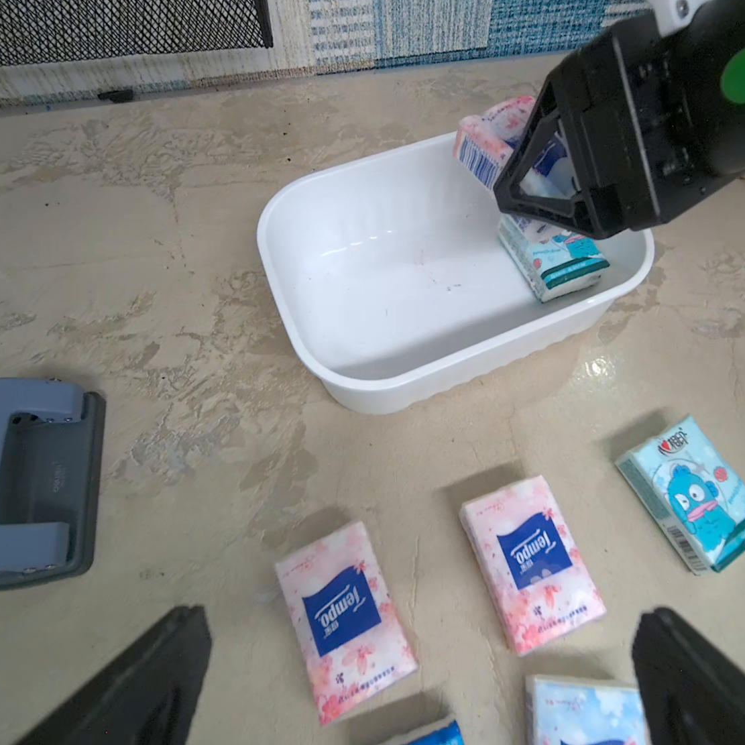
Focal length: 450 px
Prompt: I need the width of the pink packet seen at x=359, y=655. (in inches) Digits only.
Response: 1.8

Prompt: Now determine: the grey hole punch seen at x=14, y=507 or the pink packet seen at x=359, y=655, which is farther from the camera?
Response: grey hole punch

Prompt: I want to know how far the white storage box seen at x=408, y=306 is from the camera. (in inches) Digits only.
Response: 13.2

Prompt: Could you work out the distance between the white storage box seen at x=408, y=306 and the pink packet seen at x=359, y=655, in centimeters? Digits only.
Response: 21.1

